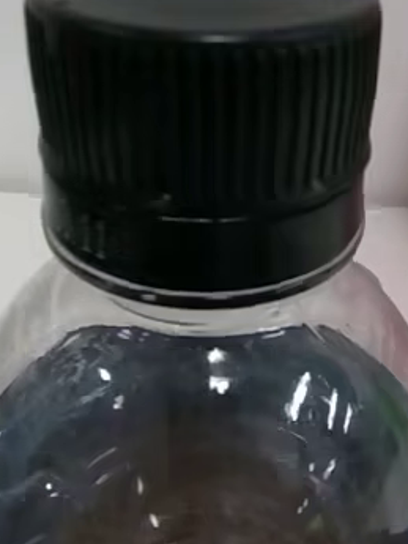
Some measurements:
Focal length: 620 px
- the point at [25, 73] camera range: 13.6 inches
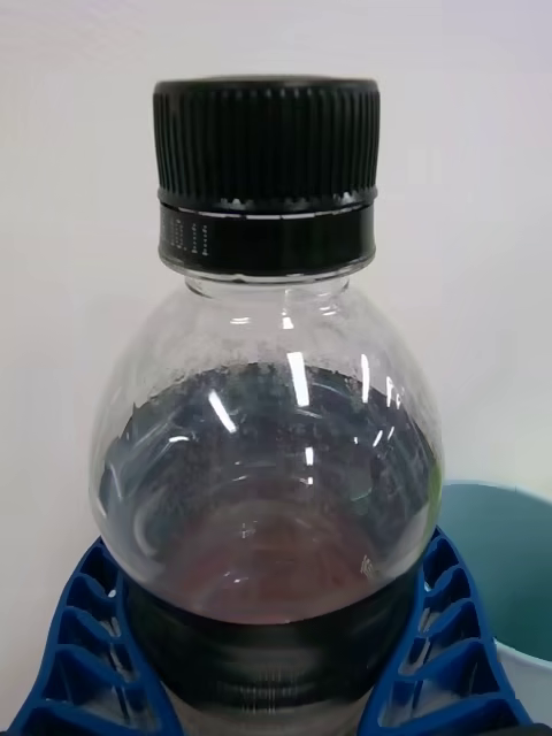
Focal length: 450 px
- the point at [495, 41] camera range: 10.3 inches
